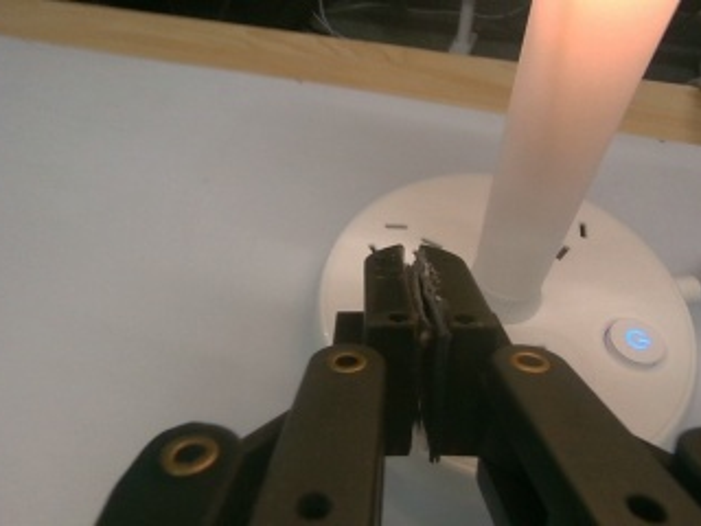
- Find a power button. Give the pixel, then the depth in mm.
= (x=636, y=338), 136 millimetres
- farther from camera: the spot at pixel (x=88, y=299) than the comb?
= Not in this picture
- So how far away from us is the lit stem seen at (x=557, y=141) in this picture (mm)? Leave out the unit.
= 97
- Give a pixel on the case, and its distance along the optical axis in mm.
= Not in frame
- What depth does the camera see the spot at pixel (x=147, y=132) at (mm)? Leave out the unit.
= 259
